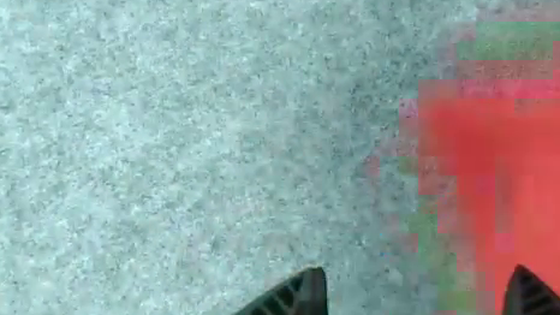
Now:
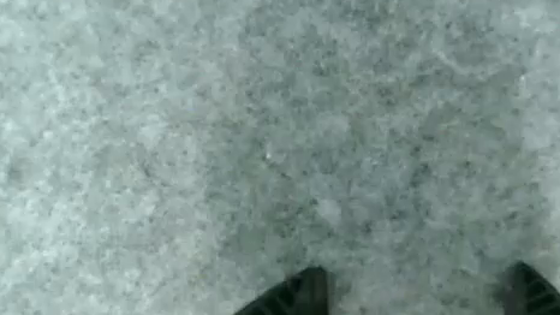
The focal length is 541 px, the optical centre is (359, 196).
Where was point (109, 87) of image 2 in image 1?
[277, 200]
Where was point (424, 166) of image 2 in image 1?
[450, 253]
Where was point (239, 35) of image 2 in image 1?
[351, 176]
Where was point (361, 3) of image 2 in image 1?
[417, 163]
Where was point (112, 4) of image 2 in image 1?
[285, 157]
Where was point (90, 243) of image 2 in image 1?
[252, 288]
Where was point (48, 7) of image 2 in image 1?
[251, 157]
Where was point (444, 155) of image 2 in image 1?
[461, 247]
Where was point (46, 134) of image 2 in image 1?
[238, 223]
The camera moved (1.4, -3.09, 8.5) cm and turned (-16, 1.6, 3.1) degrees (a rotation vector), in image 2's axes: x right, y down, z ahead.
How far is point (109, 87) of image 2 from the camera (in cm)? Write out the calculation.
Same point in image 1: (277, 200)
Lens distortion: small
With the camera's turn undone = (277, 200) rotated by (16, -1.6, -3.1) degrees = (254, 50)
Shift in x = 254 - 109 = 145 px
Pixels from centre = 254 - 359 = -105 px
Depth = (focal length · move right - pixels from centre · move ahead) / shift = (541 · 1.4 - (-105) · 8.5) / 145 = (757.4 - (-892.5)) / 145 = 1649.9 / 145 = 11.4 cm
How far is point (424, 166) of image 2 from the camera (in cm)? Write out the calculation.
Same point in image 1: (450, 253)
Lens distortion: small
With the camera's turn undone = (450, 253) rotated by (16, -1.6, -3.1) degrees = (434, 96)
Shift in y = 96 - 166 = -70 px
Pixels from centre = 96 - 196 = -100 px
Depth = (focal length · move down - pixels from centre · move ahead) / shift = (541 · (-3.09) - (-100) · 8.5) / (-70) = (-1671.69 - (-850)) / (-70) = -821.69 / (-70) = 11.7 cm
